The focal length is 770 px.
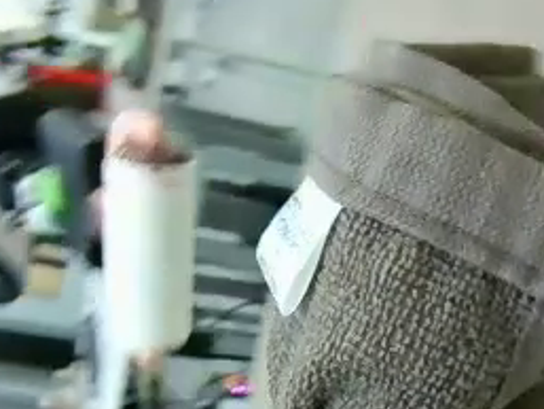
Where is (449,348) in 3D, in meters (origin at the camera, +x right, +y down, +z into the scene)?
(0.026, 0.021, 0.111)

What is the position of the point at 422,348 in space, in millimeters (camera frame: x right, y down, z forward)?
(22, 21, 111)

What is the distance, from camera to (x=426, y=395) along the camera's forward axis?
11.2cm

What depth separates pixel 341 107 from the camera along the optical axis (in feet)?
0.40

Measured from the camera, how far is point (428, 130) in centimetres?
11.3

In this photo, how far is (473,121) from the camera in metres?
0.12

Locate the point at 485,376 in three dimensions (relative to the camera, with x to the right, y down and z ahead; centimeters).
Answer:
(3.2, 2.6, 11.1)

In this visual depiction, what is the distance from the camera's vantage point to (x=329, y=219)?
0.12 meters

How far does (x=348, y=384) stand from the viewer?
0.377 feet

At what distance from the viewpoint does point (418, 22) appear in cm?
65.0

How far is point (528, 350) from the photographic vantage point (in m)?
0.11

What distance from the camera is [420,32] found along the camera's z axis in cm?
64.6
